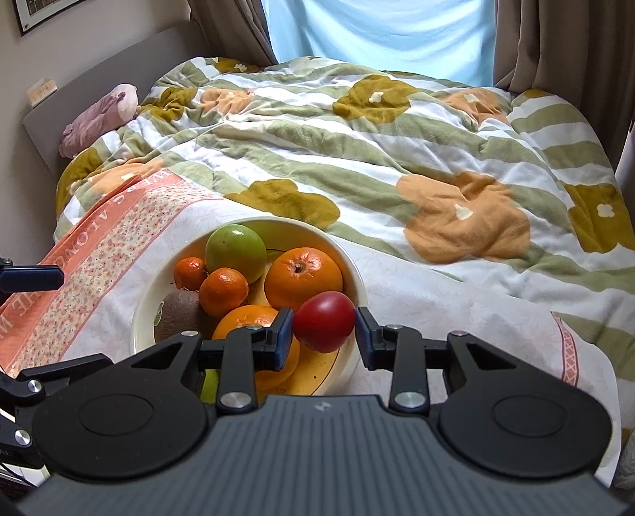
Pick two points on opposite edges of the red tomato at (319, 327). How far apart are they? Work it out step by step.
Physical size: about 3.0 cm
Endpoints: (307, 347), (342, 293)
Size in pixels = sqrt((342 - 307)^2 + (347 - 293)^2) = 64 px
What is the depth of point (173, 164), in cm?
85.1
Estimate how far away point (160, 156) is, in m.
0.879
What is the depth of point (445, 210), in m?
0.517
